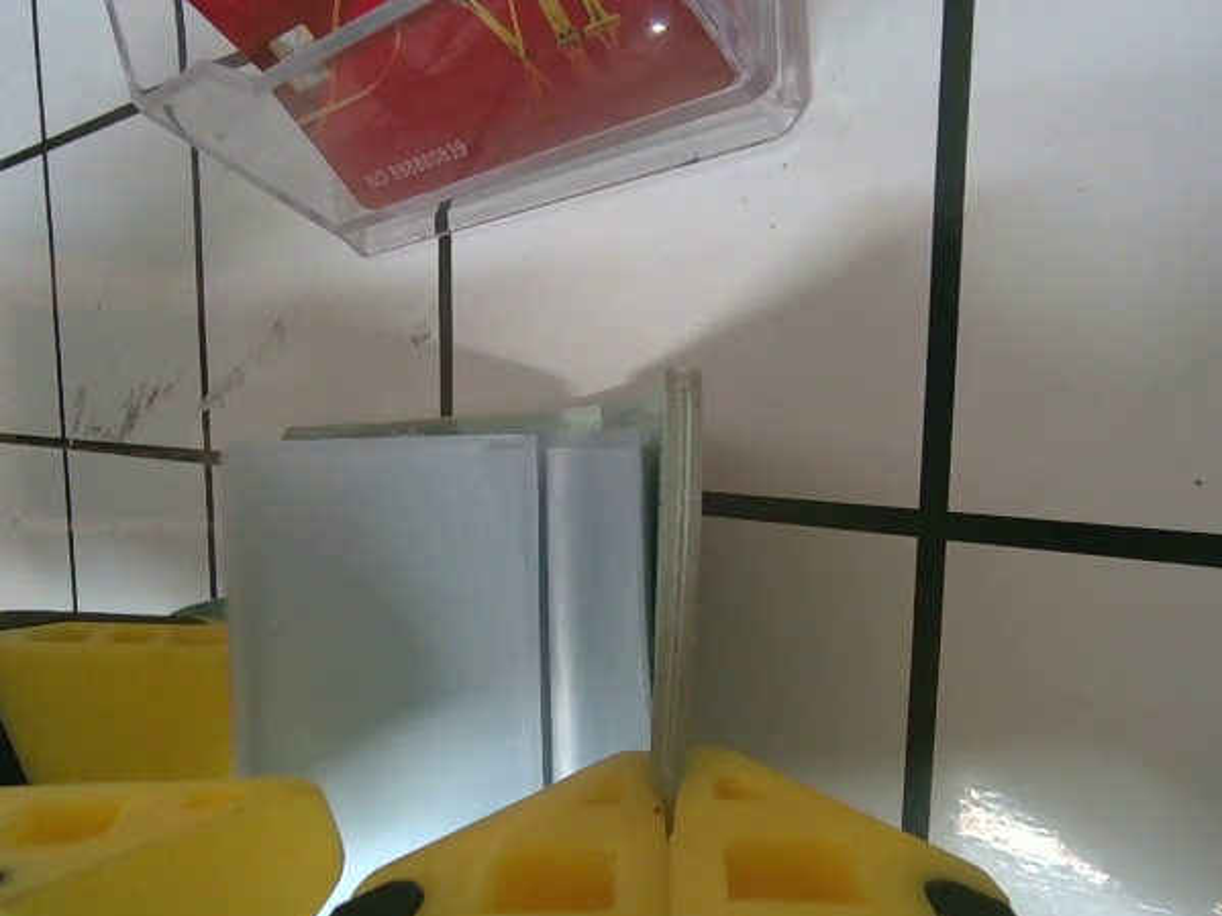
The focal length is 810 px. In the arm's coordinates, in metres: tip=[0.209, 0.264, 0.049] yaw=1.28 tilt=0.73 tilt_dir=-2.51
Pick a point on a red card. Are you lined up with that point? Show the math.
Red card: at (490, 72)
Where the gripper would land if it went straight down: (813, 710)
Error right in the picture ≈ -0.041 m
Error up in the picture ≈ 0.098 m
Picture right, in the arm's axes = (cos(yaw), sin(yaw)) = (cos(1.28), sin(1.28)) = (0.287, 0.958)
Picture up, in the arm's axes = (-sin(yaw), cos(yaw)) = (-0.958, 0.287)
Move = error right × picture right + error up × picture up = -0.041 × (0.287, 0.958) + 0.098 × (-0.958, 0.287) = (-0.106, -0.011) m
Target = tip + move = (0.209, 0.264) + (-0.106, -0.011) = (0.103, 0.253) m
Distance to move = √((-0.106)² + (-0.011)²) = 0.107 m
Lined up (within 0.02 m)? 0.107 ≥ 0.02, so no
